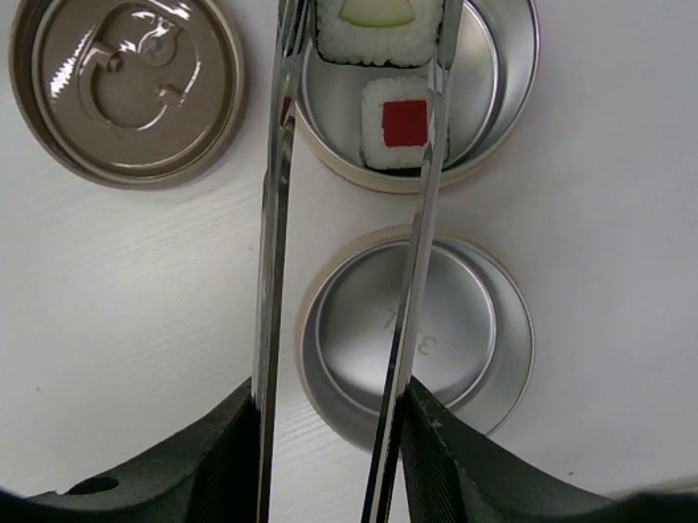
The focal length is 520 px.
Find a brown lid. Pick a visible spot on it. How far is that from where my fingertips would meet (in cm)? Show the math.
Where the fingertips would meet: at (331, 388), depth ≈ 14.9 cm
Brown lid: at (127, 82), depth ≈ 26.5 cm
Ahead = object depth − fingertip depth = 26.5 − 14.9 = 11.6 cm
Right of the fingertips ≈ -10.8 cm
Down from the fingertips ≈ -14.2 cm
Straight-line distance = √(ahead² + right² + down²) = √(11.6² + (-10.8)² + (-14.2)²) = 21.3 cm
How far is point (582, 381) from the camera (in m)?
0.296
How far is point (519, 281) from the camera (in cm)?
28.6
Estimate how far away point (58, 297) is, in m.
0.288
